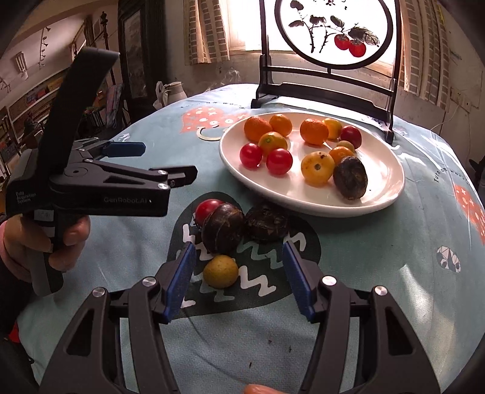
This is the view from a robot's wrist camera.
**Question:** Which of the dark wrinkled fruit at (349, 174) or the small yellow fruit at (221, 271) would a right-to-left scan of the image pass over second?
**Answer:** the small yellow fruit

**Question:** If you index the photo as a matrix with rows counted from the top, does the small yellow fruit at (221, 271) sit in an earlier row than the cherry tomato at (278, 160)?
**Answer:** no

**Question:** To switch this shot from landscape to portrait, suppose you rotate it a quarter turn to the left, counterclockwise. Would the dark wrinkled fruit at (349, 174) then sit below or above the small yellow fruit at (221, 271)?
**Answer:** above

